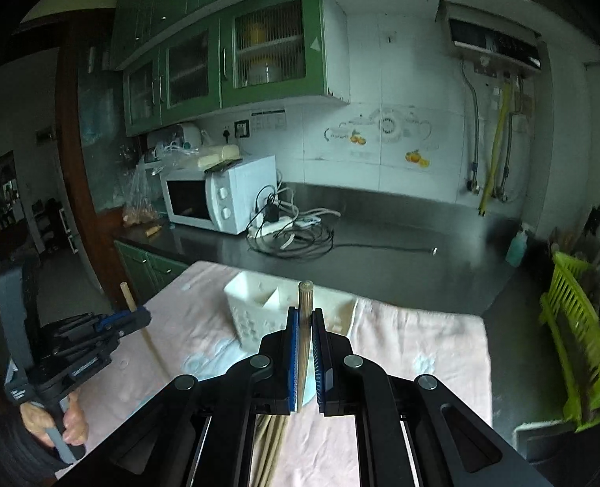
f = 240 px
Given pixel (x=173, y=417) and pixel (x=417, y=355), the farther one from the lens is pixel (x=417, y=355).
Pixel (x=315, y=200) lies at roughly 1.059m from the camera.
Pixel (x=99, y=279) appears at a camera distance of 1.104m.
From the viewpoint of this photo, pixel (x=300, y=203) is 1.093m away.
Relative to the camera, pixel (x=200, y=124) sits at a depth of 1.095m.
Pixel (x=185, y=138) appears at a camera distance of 1.003m.
